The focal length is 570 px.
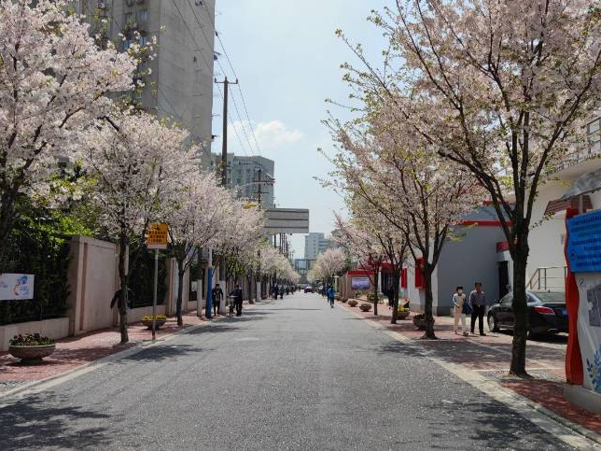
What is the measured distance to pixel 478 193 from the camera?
19.6 metres

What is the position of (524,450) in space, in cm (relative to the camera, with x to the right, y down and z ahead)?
(220, 220, 554)

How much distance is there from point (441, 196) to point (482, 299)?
3745mm

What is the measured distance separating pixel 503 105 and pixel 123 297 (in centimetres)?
1137

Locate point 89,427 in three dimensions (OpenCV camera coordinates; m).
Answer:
(-2.37, 2.26, 6.48)

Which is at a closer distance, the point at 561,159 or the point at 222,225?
the point at 561,159

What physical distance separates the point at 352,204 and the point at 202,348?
10762 mm

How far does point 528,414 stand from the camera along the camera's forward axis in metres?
7.22

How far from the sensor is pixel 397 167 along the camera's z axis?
17.8 m

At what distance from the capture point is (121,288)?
16.6 metres

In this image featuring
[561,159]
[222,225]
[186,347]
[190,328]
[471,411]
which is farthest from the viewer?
[222,225]

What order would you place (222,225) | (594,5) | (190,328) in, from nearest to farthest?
(594,5) < (190,328) < (222,225)

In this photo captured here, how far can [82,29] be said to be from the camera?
34.4 ft

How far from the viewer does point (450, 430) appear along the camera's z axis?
6262mm

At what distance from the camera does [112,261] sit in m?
21.8

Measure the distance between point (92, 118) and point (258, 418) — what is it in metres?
6.42

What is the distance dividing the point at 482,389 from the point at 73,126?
8220mm

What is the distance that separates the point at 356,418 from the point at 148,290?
22.1m

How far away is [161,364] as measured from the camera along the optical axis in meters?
11.7

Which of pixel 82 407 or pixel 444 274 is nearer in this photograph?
pixel 82 407

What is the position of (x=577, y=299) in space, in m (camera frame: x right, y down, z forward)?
(3.92, 1.04, 8.00)

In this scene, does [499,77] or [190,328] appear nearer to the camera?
[499,77]

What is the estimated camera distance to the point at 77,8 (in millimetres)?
36867
